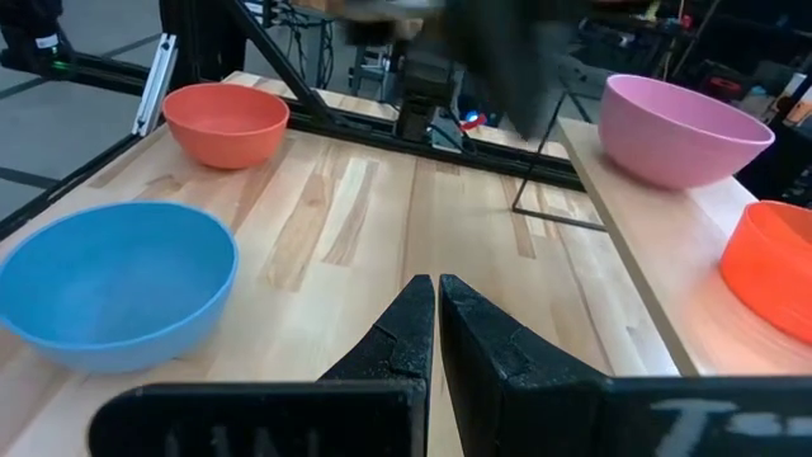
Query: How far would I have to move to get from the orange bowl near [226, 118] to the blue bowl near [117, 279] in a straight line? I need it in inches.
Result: 11.9 inches
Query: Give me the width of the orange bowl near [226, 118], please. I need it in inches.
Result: 5.5 inches
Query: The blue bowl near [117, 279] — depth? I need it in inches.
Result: 13.7 inches
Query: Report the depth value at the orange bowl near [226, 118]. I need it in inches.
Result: 22.7 inches
